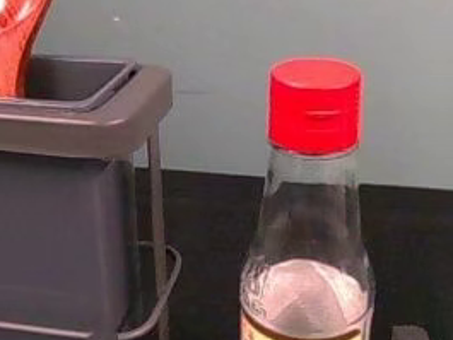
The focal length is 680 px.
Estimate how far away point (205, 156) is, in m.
0.862
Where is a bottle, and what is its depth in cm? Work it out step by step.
Location: (306, 277)
Edge pixels: (243, 272), (371, 272)
Size in pixels = 371 - 243 = 128 px
Real size ≈ 4.3 cm
Distance from the camera = focal length · real size / size in pixels = 680 · 4.3 / 128 = 22.8 cm
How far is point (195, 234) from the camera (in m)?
0.437
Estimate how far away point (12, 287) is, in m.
0.237
